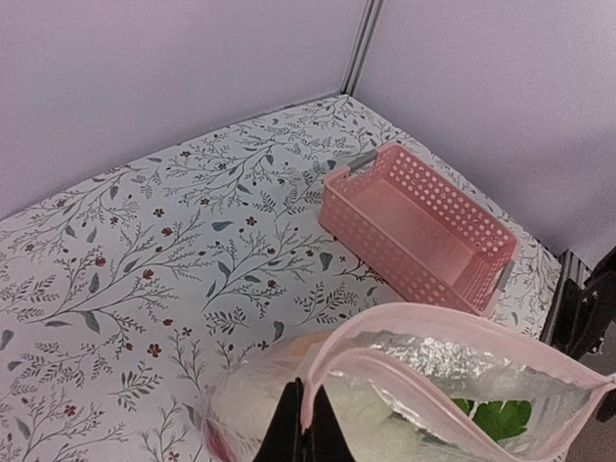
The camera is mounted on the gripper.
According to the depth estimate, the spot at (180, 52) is 46.3 cm from the camera.
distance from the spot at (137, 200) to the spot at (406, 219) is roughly 45.2 cm
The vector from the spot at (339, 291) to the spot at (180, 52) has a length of 45.0 cm.
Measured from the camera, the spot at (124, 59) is 40.0 cm away.
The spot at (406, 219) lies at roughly 57.2 cm from the camera.
